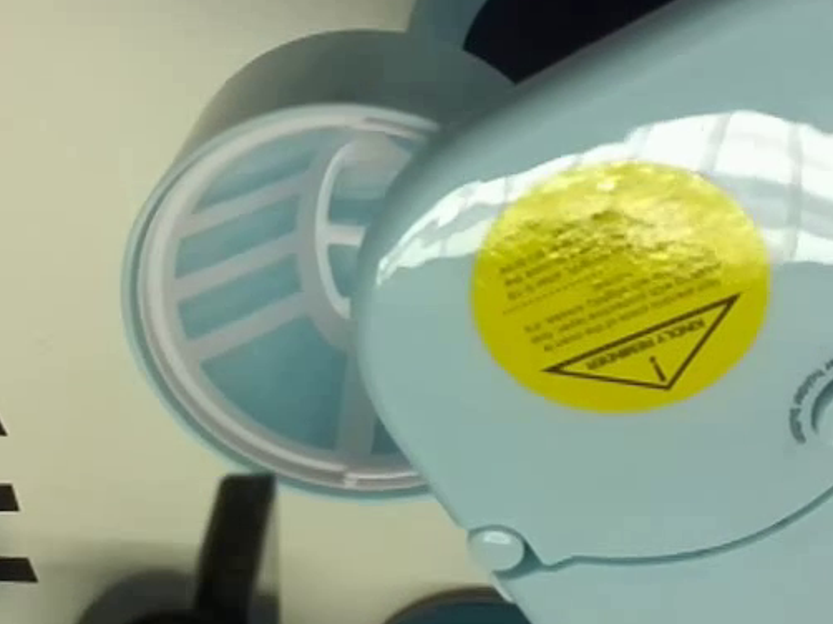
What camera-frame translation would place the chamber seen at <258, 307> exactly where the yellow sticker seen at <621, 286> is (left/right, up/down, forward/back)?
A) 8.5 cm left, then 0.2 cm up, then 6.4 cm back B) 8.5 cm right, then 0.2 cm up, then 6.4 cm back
B
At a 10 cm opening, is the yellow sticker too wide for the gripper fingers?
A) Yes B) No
B
